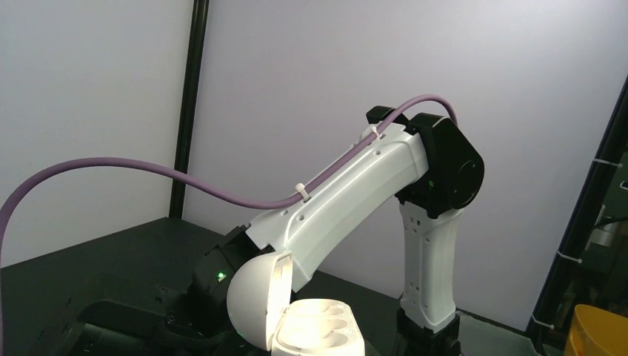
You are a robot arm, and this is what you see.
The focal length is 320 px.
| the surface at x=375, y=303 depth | 29.3 in. |
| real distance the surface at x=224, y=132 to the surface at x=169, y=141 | 6.3 in. |
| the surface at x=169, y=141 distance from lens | 36.7 in. |
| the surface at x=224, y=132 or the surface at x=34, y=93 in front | The surface at x=34, y=93. |
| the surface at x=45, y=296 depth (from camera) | 21.5 in. |
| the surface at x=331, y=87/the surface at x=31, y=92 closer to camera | The surface at x=31, y=92. |
